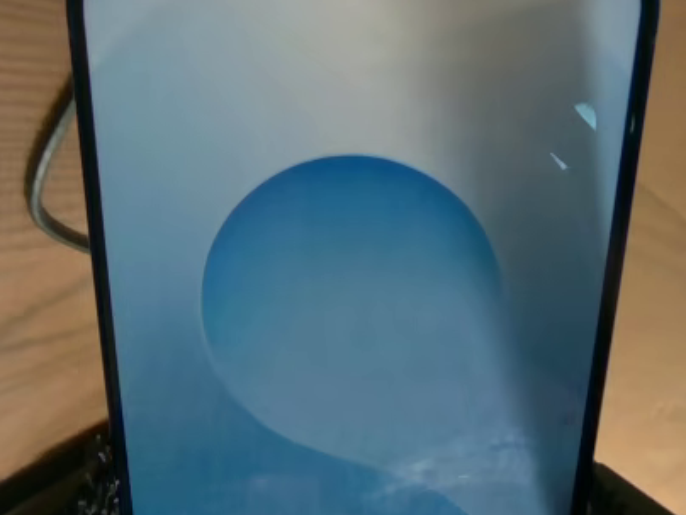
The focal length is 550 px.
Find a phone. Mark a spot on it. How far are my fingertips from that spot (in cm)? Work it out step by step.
Where the fingertips would meet: pixel (348, 492), depth ~ 9.5 cm
Phone: pixel (359, 145), depth ~ 7.3 cm
Ahead = object depth - fingertip depth = 7.3 - 9.5 = -2.2 cm
Right of the fingertips ~ 0.2 cm
Down from the fingertips ~ -5.4 cm
Total distance = sqrt(ahead**2 + right**2 + down**2) = sqrt((-2.2)**2 + 0.2**2 + (-5.4)**2) = 5.8 cm
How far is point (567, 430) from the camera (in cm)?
8.3
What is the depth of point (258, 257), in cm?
7.7
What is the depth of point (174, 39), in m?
0.07
